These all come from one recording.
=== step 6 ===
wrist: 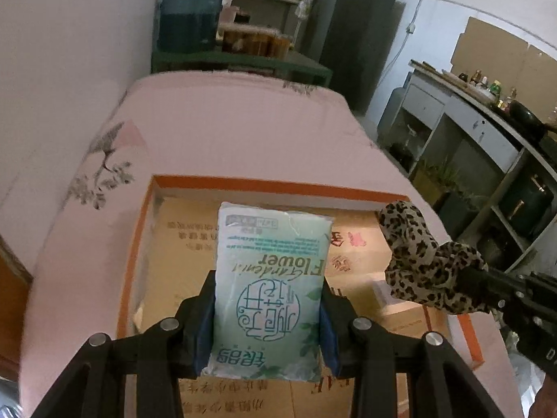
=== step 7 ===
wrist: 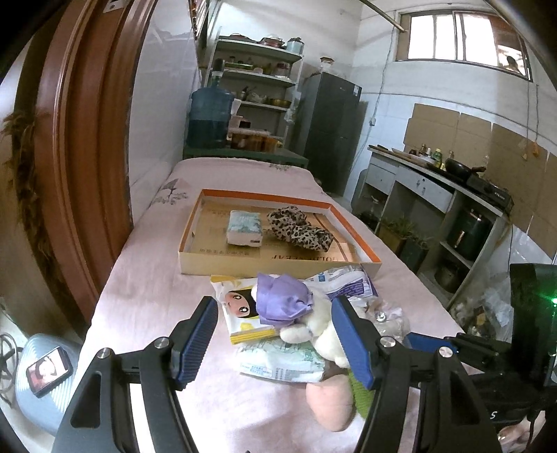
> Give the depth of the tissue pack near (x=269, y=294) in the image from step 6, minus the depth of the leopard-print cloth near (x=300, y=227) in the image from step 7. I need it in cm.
-25.3 centimeters
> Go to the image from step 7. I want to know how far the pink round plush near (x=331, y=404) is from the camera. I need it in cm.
roughly 12.2 centimeters
